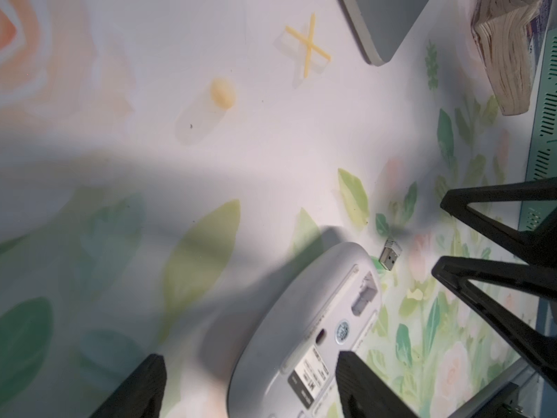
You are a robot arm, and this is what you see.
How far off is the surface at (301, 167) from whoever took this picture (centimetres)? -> 13cm
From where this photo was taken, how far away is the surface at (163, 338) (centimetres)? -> 9cm
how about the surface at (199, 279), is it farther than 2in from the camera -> yes
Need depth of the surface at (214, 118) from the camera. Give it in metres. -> 0.10m
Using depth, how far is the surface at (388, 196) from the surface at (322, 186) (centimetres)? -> 7cm
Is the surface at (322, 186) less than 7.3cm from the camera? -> no
